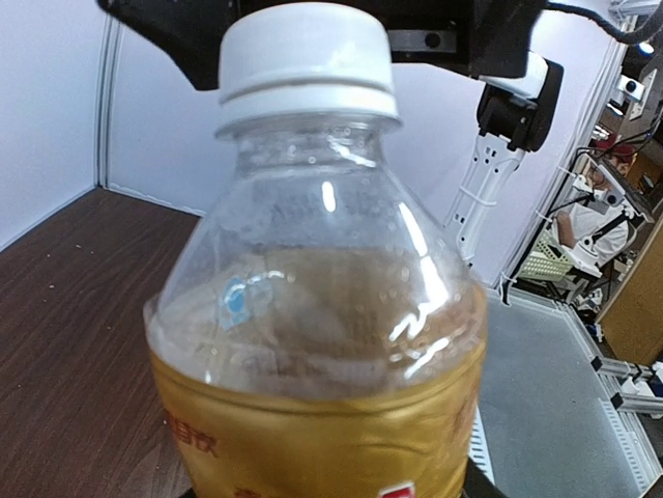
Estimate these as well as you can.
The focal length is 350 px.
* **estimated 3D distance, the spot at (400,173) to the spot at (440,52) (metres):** 0.588
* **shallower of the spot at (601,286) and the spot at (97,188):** spot at (97,188)
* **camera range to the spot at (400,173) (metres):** 0.688
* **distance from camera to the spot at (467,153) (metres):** 0.651
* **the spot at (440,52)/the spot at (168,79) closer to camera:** spot at (440,52)
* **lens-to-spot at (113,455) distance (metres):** 0.263
